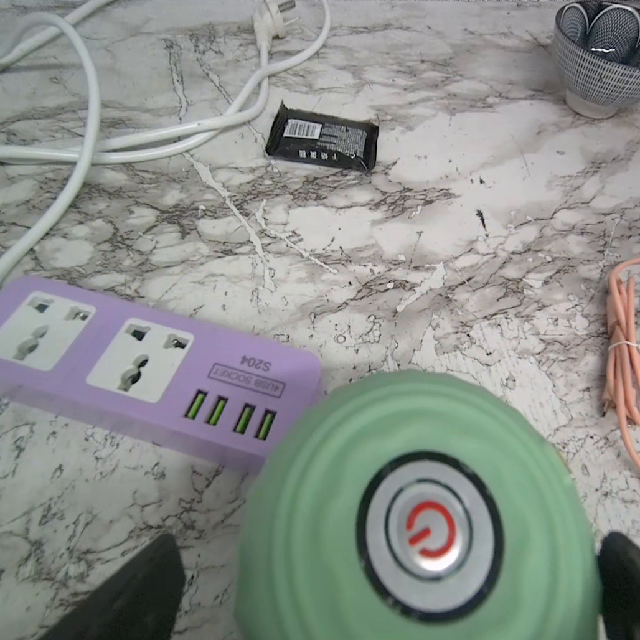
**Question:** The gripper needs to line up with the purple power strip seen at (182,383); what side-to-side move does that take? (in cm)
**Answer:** Left 8.3 centimetres

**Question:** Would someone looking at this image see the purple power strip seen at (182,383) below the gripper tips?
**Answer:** No

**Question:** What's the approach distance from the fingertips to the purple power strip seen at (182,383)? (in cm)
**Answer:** Roughly 8.2 centimetres

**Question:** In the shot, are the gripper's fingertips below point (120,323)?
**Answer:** Yes

